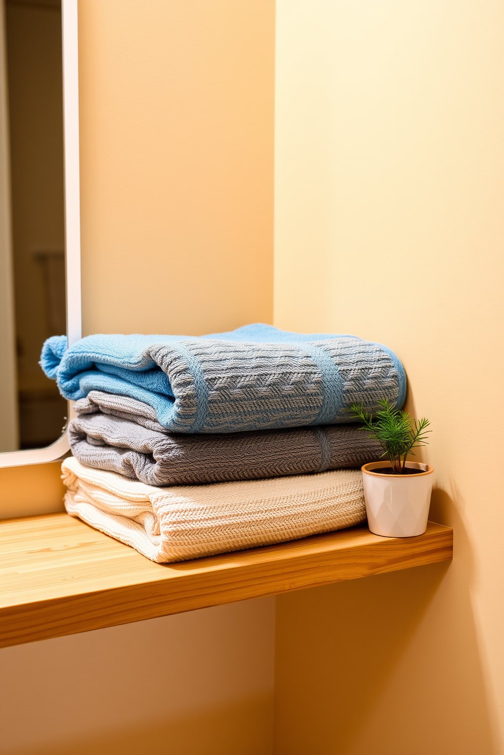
Which one is deeper in the image, the cream towel located at <212, 511> or the point at <370, 89>? -> point at <370, 89>
Is the gap between the camera and the gray towel located at <205, 454> smaller than 2 m? (Y/N) -> Y
Say the depth of the plant pot. Answer in m. Just the number. -> 0.972
Say how far the plant pot located at <398, 500> is from the stack of folded towel located at <219, 436>. Answer in m. Just the number. -> 0.194
Nearer to camera: the point at <10, 292>, or the stack of folded towel located at <219, 436>? -> stack of folded towel located at <219, 436>
Camera distance of the potted plant located at <395, 474> in m? Just the number. -> 0.980
